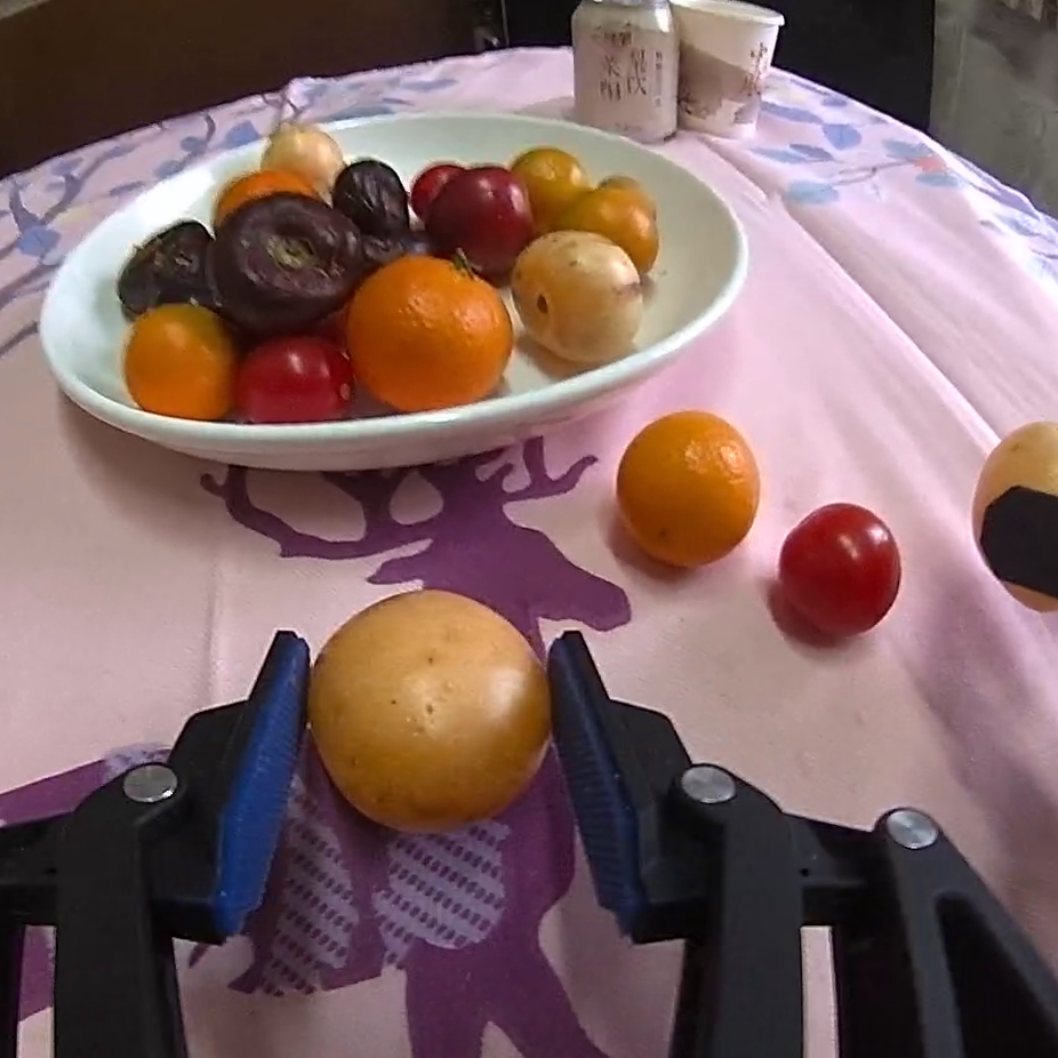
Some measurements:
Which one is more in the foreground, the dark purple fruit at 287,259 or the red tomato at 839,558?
The red tomato.
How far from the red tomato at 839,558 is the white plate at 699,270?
About 12.5 cm.
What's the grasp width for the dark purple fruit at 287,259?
About 4.2 cm.
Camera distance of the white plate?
About 22.3 cm.
